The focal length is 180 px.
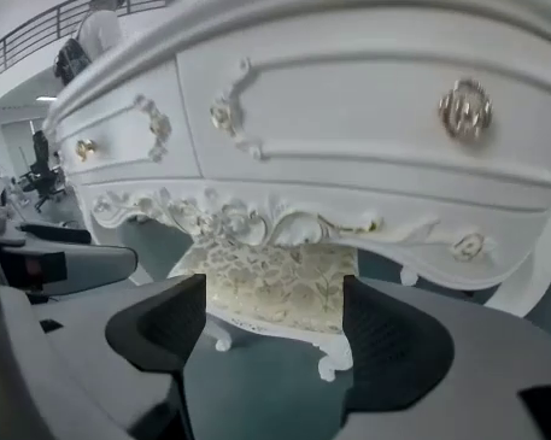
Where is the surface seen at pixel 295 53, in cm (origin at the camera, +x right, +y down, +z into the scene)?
(1.3, -10.5, 8.5)

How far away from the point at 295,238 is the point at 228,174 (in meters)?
0.089

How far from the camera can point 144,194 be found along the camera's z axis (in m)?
0.218

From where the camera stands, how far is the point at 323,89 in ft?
0.310

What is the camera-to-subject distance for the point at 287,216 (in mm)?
166

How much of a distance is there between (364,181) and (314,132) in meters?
0.053

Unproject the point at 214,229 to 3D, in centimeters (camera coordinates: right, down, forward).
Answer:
(-7.1, 1.2, 20.7)

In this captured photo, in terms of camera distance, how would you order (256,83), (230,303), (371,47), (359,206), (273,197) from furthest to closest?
(230,303) > (273,197) > (359,206) > (256,83) > (371,47)

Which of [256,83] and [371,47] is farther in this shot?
[256,83]

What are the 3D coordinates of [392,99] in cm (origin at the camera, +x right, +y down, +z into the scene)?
(7.3, -7.1, 8.2)

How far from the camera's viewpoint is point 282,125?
0.391 ft

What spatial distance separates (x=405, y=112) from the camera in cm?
8.4

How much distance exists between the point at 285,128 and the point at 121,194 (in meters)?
0.272

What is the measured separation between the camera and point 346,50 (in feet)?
0.242

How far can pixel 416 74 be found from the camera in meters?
0.067

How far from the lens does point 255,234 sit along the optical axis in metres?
0.195

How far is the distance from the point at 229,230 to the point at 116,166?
193 mm

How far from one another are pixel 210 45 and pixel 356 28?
10.6 centimetres

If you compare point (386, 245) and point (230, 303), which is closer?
point (386, 245)

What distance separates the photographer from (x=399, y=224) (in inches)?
5.10

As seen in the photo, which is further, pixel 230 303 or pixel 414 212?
pixel 230 303

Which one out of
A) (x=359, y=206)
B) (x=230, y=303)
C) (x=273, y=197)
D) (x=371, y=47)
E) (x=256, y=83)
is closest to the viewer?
(x=371, y=47)

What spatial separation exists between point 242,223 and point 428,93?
19.1 cm
